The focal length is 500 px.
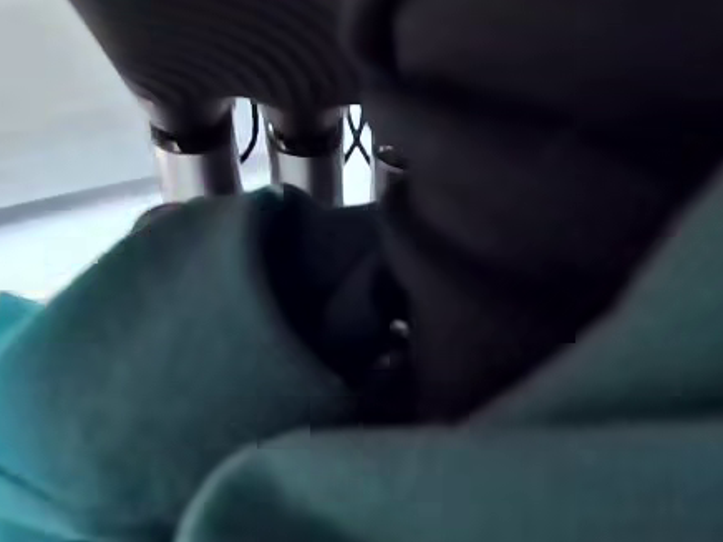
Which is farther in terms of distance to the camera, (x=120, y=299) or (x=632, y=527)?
(x=120, y=299)

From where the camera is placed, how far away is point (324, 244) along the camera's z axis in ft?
0.282

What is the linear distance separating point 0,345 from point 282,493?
61mm

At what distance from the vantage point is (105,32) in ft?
0.296

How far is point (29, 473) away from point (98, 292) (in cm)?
3.1

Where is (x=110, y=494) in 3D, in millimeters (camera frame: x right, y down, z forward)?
(-40, 36, 78)

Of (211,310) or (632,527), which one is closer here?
(632,527)

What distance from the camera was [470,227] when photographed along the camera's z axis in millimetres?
63

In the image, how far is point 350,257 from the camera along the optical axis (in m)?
0.084

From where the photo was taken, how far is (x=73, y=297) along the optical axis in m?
0.087

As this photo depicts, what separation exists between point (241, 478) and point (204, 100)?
0.254 ft

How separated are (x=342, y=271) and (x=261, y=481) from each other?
0.118ft

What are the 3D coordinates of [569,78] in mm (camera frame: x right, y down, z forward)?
(21, -19, 53)

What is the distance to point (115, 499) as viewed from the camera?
3.06 inches

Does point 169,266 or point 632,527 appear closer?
point 632,527

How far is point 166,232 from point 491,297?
0.056 meters

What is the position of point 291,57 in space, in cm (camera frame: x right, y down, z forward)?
(-1.2, -3.5, 8.8)

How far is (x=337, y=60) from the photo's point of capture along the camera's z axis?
0.279ft

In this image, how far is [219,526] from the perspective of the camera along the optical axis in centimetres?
5.9

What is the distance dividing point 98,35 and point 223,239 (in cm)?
4.2

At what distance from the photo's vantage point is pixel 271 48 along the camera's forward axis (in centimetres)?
8.7
